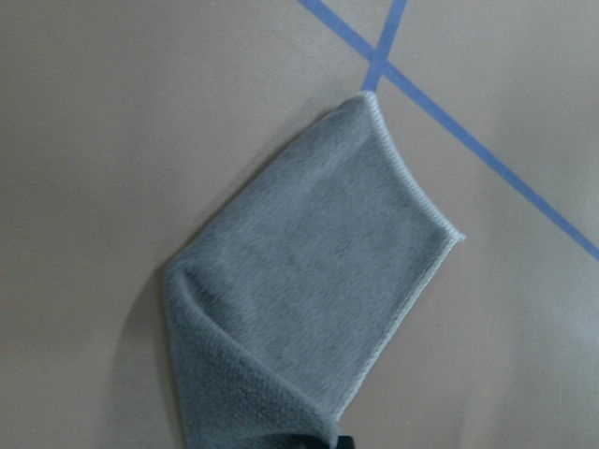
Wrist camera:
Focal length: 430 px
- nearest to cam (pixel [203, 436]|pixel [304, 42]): pixel [203, 436]
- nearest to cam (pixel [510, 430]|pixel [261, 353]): pixel [261, 353]
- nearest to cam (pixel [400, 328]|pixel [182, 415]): pixel [182, 415]
